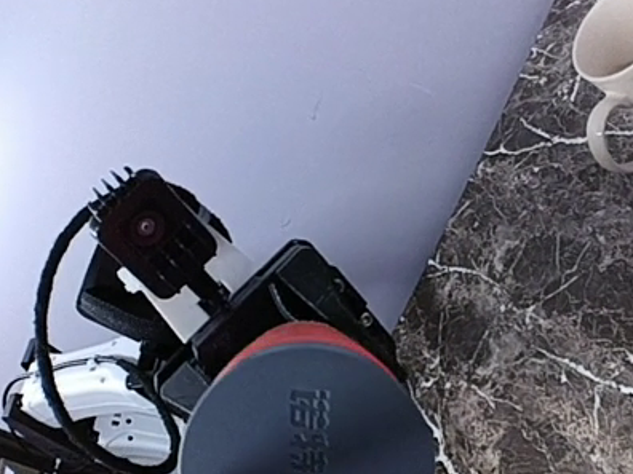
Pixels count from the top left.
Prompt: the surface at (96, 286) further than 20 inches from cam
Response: Nope.

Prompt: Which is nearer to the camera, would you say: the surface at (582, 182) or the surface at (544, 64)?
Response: The surface at (582, 182).

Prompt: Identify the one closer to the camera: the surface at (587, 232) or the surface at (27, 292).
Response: The surface at (587, 232).

